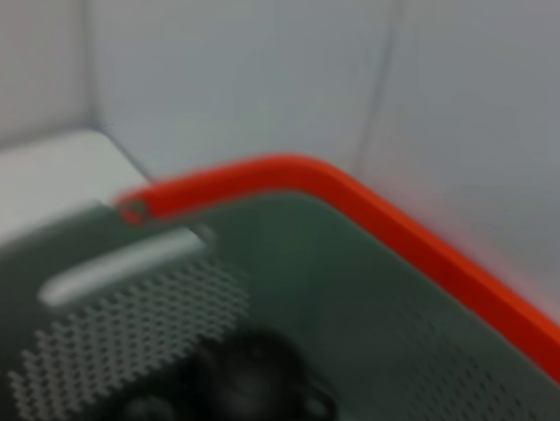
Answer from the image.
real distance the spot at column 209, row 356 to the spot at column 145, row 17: 30.2 centimeters
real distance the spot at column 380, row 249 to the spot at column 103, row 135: 44.2 centimeters
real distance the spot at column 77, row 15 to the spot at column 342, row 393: 45.7 centimeters
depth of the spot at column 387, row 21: 35.0 centimeters
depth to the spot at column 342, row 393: 47.7 centimeters
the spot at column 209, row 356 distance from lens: 45.2 centimeters
